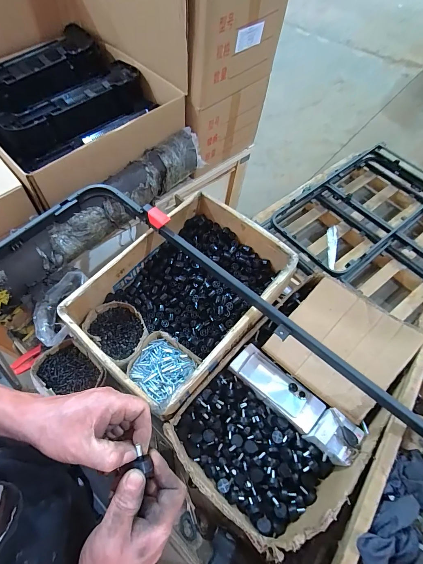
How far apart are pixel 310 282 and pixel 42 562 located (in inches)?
29.33

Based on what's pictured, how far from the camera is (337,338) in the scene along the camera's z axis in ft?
2.353

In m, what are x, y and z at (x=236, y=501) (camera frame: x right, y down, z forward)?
(0.048, 0.467, 0.583)

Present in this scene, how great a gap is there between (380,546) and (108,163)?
101.1 centimetres

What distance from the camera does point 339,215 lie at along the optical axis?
1940 mm

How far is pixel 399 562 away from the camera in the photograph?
48.2cm

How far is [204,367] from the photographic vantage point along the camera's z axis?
1.972 ft

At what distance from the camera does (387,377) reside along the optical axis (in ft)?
2.146

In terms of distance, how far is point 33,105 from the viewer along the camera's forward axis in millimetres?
867

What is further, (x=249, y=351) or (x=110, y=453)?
(x=249, y=351)

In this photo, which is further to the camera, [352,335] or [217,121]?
[217,121]

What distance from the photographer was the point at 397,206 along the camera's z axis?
212.8 centimetres

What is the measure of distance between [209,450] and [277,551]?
0.719 ft

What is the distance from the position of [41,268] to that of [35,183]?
0.717ft

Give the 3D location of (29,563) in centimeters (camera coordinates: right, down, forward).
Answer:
(-16.0, 24.8, 21.6)

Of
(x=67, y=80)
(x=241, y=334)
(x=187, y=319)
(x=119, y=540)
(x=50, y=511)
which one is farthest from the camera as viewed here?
(x=67, y=80)

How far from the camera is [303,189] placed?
1.924m

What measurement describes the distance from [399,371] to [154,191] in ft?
2.567

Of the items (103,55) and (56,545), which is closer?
(56,545)

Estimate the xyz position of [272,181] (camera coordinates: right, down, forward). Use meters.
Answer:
(0.422, -0.713, 2.248)

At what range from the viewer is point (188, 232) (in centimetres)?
88.2

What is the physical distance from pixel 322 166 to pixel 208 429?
7.157 feet

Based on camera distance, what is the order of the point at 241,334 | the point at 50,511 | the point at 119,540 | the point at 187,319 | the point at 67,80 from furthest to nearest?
the point at 67,80, the point at 187,319, the point at 241,334, the point at 50,511, the point at 119,540
